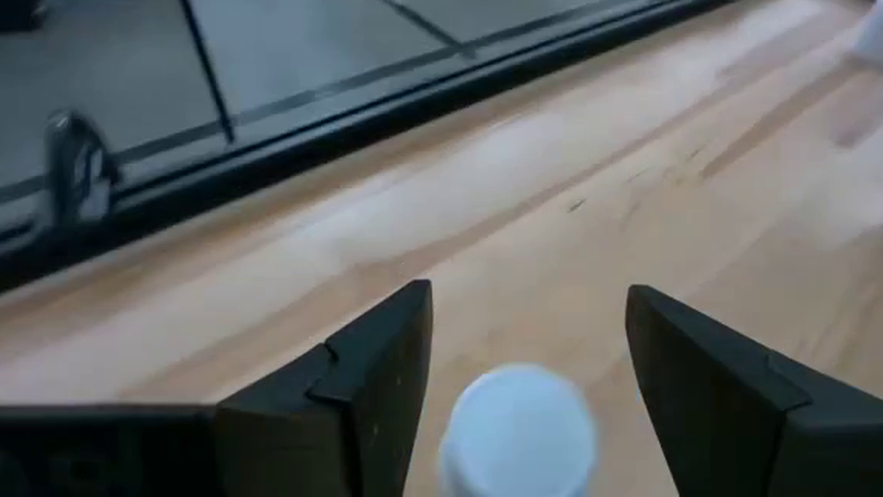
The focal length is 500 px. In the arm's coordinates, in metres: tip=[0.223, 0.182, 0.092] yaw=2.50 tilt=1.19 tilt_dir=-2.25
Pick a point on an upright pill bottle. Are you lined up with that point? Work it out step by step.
Upright pill bottle: at (519, 428)
Going straight down, the gripper lands at: (519, 387)
Offset right in the picture ≈ -0.001 m
Offset up in the picture ≈ -0.011 m
Picture right, in the arm's axes = (cos(yaw), sin(yaw)) = (cos(2.50), sin(2.50)) = (-0.801, 0.598)
Picture up, in the arm's axes = (-sin(yaw), cos(yaw)) = (-0.598, -0.801)
Move = offset right * picture right + offset up * picture up = -0.001 * (-0.801, 0.598) + (-0.011) * (-0.598, -0.801) = (0.007, 0.008) m
New position = tip + move = (0.223, 0.182) + (0.007, 0.008) = (0.230, 0.190) m
Length of the move = sqrt(0.007^2 + 0.008^2) = 0.011 m
Lined up (within 0.02 m)? 0.011 < 0.02, so yes
